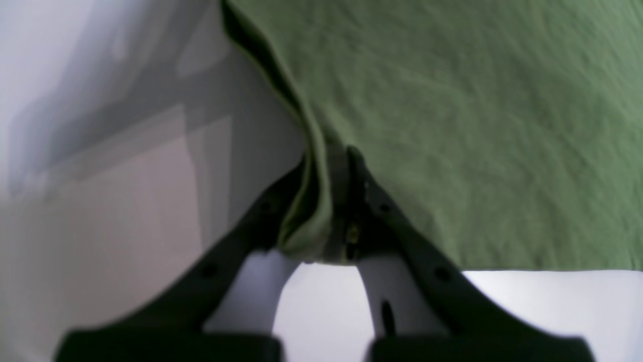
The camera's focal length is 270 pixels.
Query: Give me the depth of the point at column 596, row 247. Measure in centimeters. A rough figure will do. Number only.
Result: 19
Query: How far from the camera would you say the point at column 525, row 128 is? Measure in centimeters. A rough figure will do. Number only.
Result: 17
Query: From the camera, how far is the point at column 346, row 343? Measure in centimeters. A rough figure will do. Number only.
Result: 11
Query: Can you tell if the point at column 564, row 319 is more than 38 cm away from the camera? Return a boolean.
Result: False
